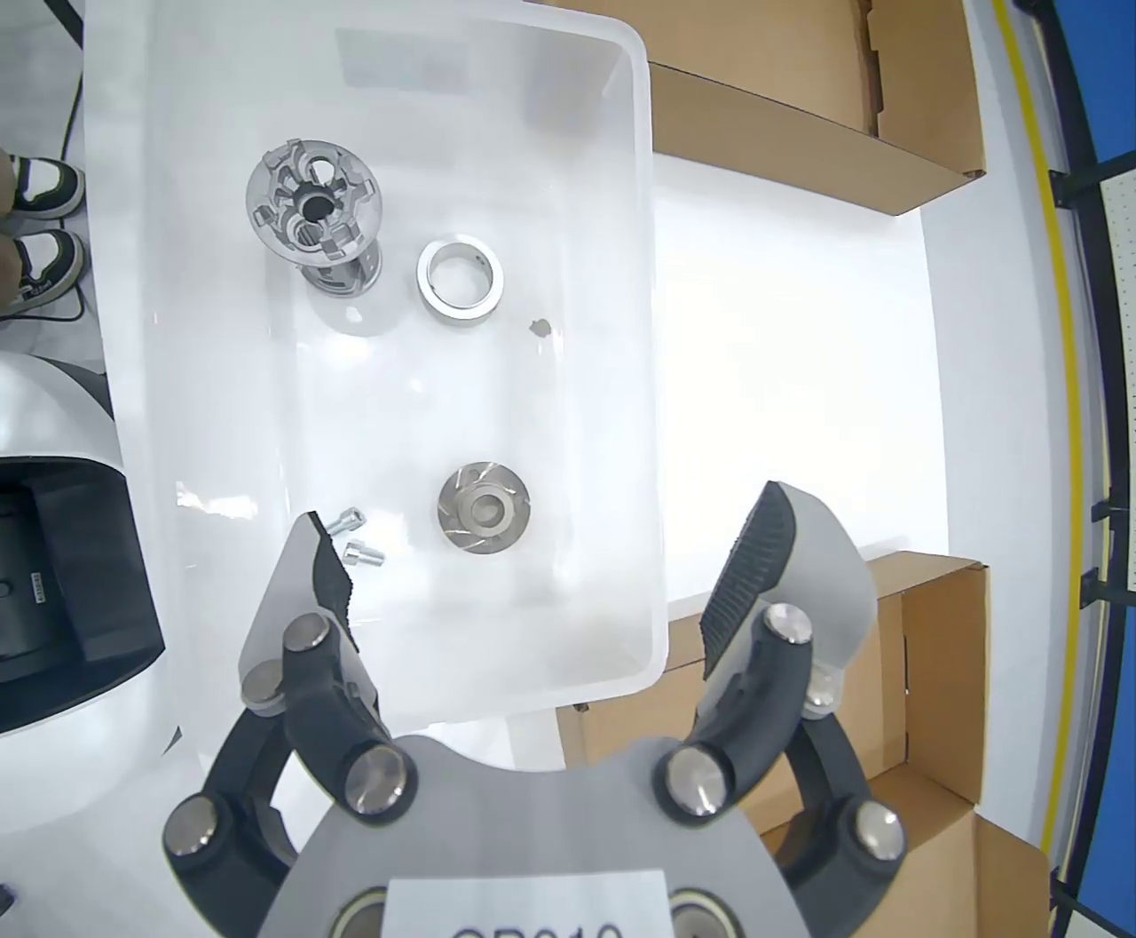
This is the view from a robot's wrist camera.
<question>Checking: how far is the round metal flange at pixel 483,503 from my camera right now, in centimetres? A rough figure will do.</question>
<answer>Looks like 26 centimetres.</answer>
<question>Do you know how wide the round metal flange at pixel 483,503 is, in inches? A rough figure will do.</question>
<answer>roughly 2 inches</answer>
